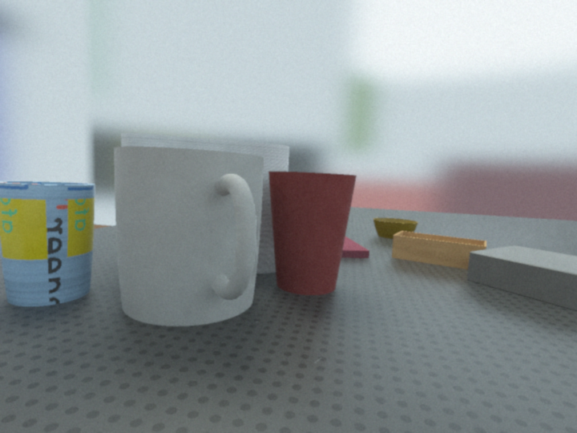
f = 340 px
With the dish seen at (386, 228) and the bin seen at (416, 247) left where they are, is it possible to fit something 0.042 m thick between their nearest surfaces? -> yes
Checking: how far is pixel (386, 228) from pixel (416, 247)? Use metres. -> 0.145
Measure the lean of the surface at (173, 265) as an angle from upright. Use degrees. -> 3
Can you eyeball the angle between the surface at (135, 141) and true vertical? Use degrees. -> 0
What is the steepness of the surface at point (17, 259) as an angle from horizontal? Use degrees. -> 86
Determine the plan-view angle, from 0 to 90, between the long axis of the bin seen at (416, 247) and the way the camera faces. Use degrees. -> 60
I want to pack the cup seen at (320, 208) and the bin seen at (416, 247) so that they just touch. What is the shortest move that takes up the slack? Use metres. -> 0.131
